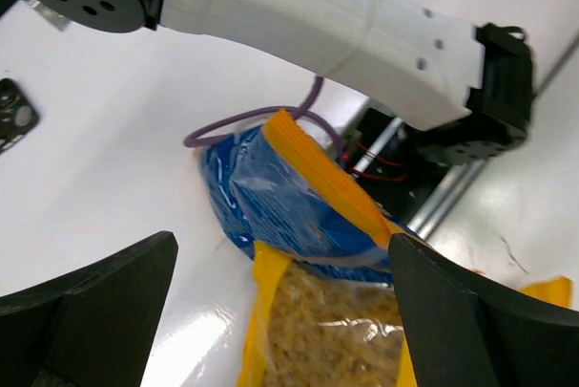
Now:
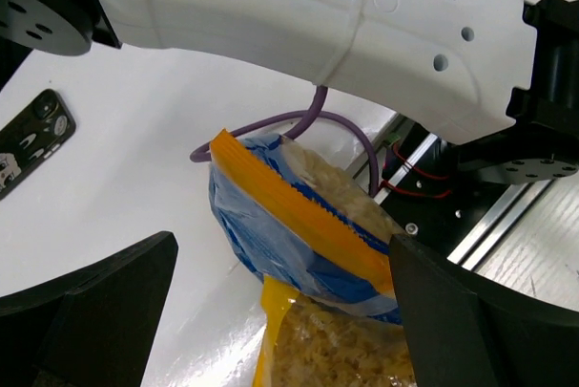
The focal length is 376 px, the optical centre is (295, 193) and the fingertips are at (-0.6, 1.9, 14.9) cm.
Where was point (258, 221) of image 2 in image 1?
[281, 188]
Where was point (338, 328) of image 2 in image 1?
[322, 289]
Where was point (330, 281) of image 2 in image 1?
[338, 236]
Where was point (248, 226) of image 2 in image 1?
[262, 197]
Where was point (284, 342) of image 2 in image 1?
[276, 305]
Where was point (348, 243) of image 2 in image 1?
[360, 202]
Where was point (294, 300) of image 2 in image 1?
[286, 266]
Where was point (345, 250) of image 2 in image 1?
[357, 208]
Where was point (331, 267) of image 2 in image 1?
[343, 223]
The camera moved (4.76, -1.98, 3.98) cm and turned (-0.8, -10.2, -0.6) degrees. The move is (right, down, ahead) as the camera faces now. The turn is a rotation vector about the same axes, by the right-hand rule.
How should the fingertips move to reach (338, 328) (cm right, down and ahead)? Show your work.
In image 1: (322, 289)
Lens distortion: small
With the camera's turn undone = (322, 289) rotated by (0.8, 10.2, 0.6) degrees = (390, 287)
Shift in x = 390 − 338 = 52 px
Pixels from centre = 390 − 295 = 95 px
Depth = (focal length × move right − pixels from centre × move ahead) / shift = (376 × 4.76 − 95 × 3.98) / 52 = (1789.76 − 378.1) / 52 = 1411.66 / 52 = 27.1 cm
Right of the camera = (x − centre x) × depth / focal length = (338 − 295) × 27.1 / 376 = 3.1 cm
Down from the camera = (y − centre y) × depth / focal length = (328 − 193) × 27.1 / 376 = 9.7 cm
Offset = (right, down, depth) − fingertips = (3.1, 9.7, 27.1) − (-0.6, 1.9, 14.9) = (3.7, 7.8, 12.2) cm
Between the fingers? no
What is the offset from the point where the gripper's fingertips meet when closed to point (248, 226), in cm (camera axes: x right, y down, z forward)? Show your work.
In image 1: (262, 197)
Lens distortion: small
With the camera's turn undone = (262, 197) rotated by (0.8, 10.2, 0.6) degrees = (329, 192)
Shift in x = 329 − 248 = 81 px
Pixels from centre = 329 − 295 = 34 px
Depth = (focal length × move right − pixels from centre × move ahead) / shift = (376 × 4.76 − 34 × 3.98) / 81 = (1789.76 − 135.32) / 81 = 1654.44 / 81 = 20.4 cm
Right of the camera = (x − centre x) × depth / focal length = (248 − 295) × 20.4 / 376 = -2.5 cm
Down from the camera = (y − centre y) × depth / focal length = (226 − 193) × 20.4 / 376 = 1.8 cm
Offset = (right, down, depth) − fingertips = (-2.5, 1.8, 20.4) − (-0.6, 1.9, 14.9) = (-1.9, -0.1, 5.5) cm
Between the fingers? no
